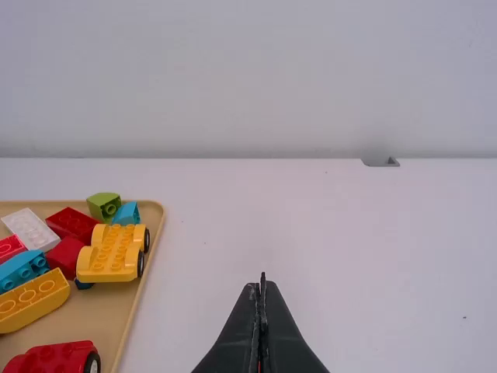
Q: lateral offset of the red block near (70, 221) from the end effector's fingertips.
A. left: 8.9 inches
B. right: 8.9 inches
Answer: A
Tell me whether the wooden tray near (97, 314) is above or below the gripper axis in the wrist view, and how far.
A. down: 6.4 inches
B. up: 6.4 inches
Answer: A
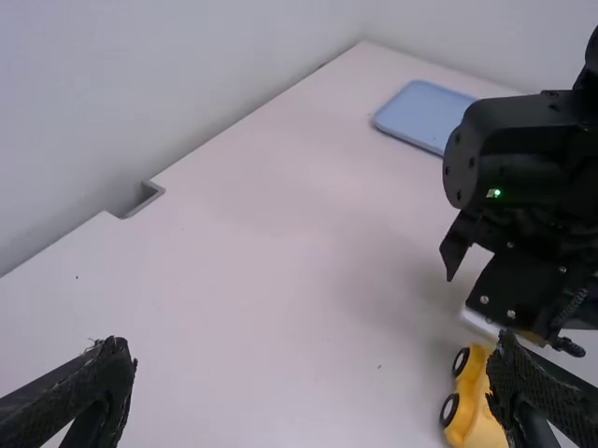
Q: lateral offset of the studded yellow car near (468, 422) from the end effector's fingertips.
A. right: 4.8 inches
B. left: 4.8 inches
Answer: A
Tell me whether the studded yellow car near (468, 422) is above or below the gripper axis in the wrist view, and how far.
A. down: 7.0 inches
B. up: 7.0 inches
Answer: A
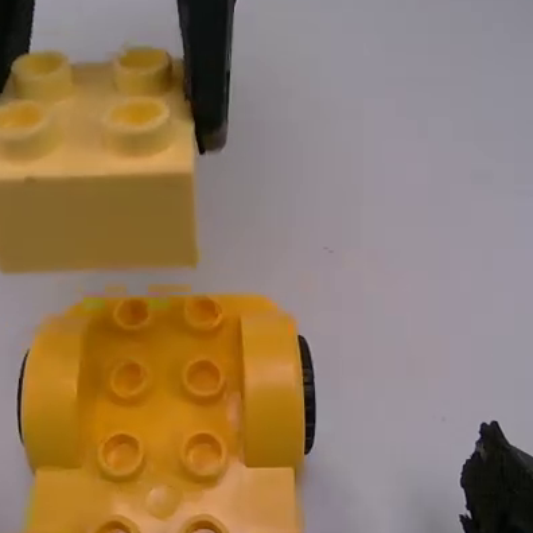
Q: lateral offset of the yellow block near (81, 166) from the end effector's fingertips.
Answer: Left: 0.7 inches
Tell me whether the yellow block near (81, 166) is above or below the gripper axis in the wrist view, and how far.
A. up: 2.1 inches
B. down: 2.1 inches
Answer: A
